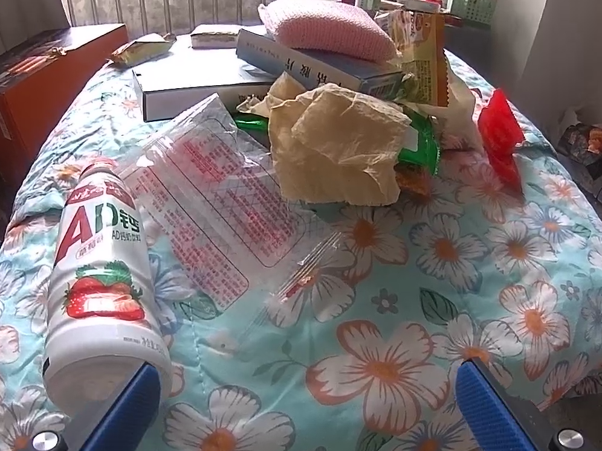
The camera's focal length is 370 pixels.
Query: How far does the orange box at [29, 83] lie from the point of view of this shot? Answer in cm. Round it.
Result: 64 cm
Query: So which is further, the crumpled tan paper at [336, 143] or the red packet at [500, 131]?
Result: the red packet
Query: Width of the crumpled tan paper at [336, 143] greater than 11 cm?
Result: no
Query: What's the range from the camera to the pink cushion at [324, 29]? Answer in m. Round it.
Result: 0.24 m
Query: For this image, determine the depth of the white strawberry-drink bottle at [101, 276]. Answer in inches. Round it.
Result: 6 in
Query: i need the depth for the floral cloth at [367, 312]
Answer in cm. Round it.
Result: 23 cm
